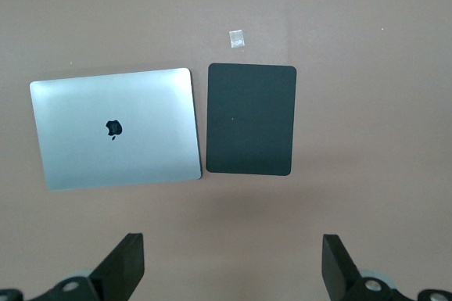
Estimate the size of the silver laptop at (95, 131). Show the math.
Actual span ≈ 30.4 cm
Endpoints: (38, 137), (195, 123)
Span in pixels = sqrt((195 - 38)^2 + (137 - 123)^2) = 158 px
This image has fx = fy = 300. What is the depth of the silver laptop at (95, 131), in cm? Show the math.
Depth = focal length * actual span / span in pixels = 300 * 30.4 / 158 = 57.7 cm
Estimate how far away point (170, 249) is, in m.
0.606
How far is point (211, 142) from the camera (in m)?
0.578
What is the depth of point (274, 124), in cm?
57.1
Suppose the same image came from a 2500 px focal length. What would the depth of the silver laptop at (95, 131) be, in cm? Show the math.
Depth = focal length * actual span / span in pixels = 2500 * 30.4 / 158 = 481.0 cm
